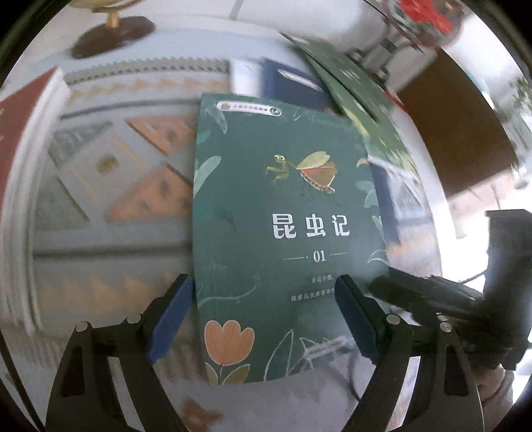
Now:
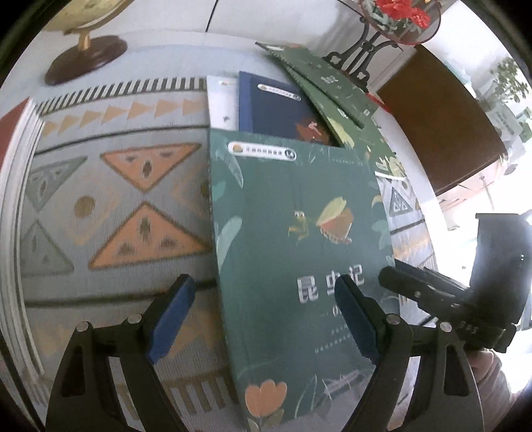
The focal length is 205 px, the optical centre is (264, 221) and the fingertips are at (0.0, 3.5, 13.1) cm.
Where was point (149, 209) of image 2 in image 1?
[168, 170]
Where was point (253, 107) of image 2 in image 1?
[275, 91]
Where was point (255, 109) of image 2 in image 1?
[277, 92]
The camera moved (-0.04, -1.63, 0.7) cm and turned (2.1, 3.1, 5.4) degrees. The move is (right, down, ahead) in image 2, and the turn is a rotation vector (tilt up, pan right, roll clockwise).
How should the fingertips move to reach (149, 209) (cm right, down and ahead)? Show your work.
In image 1: (168, 170)
Lens distortion: too large to triangulate
Estimated depth: about 12.3 cm
Right of the camera: about -7.8 cm
Down from the camera: about -0.8 cm
From the fingertips = (right, down, depth) - fingertips = (-7.8, -0.8, 12.3) - (0.0, 3.5, 13.1) = (-7.8, -4.3, -0.8) cm
Would the fingertips close on that exact spot? no
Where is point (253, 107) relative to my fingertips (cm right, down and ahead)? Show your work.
In image 1: (275, 91)
Lens distortion: too large to triangulate
Estimated depth: about 18.3 cm
Right of the camera: about -1.0 cm
Down from the camera: about -11.5 cm
From the fingertips = (right, down, depth) - fingertips = (-1.0, -11.5, 18.3) - (0.0, 3.5, 13.1) = (-1.0, -15.0, 5.2) cm
Would the fingertips close on that exact spot? no
